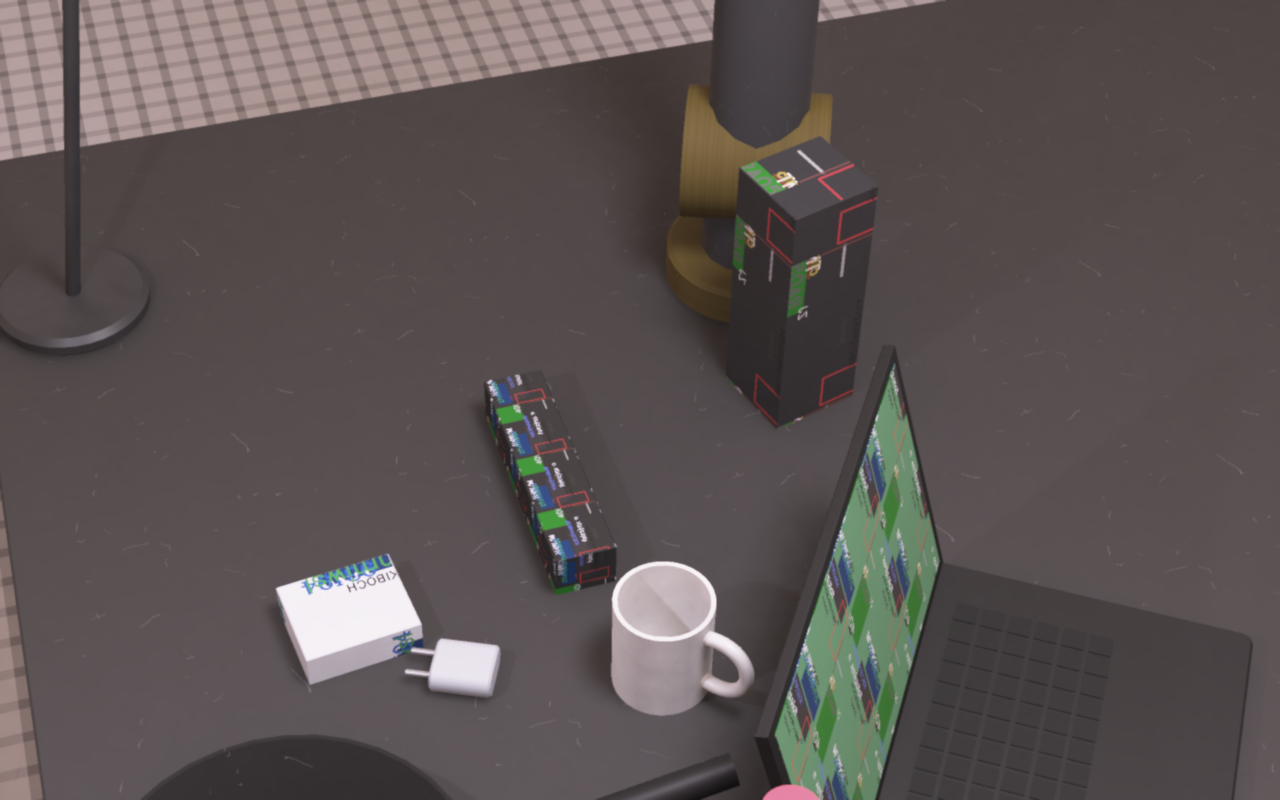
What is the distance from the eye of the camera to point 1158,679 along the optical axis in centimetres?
143.7

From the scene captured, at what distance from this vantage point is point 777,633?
1.48 meters

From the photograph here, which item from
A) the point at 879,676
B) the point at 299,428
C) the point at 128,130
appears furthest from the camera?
the point at 128,130

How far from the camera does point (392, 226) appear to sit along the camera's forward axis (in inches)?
70.37

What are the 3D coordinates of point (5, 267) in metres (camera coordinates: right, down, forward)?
(-0.526, -0.110, 1.740)

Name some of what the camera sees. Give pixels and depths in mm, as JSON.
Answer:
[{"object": "mug", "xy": [669, 661], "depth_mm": 1382}]

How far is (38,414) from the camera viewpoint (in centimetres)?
161.8

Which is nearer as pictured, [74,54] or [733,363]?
[74,54]

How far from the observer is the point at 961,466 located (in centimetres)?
159.6

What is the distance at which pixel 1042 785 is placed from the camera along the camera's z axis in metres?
1.37

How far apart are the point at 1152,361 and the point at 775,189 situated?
385 millimetres

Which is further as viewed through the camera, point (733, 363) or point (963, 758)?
point (733, 363)

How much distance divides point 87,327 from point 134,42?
6.252ft

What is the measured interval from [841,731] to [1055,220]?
679 millimetres

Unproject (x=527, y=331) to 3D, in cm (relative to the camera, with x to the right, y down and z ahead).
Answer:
(-9.1, -5.5, 169.6)

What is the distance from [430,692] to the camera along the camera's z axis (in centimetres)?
143.3

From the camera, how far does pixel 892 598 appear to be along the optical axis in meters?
1.39

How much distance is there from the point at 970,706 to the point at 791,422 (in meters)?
0.30
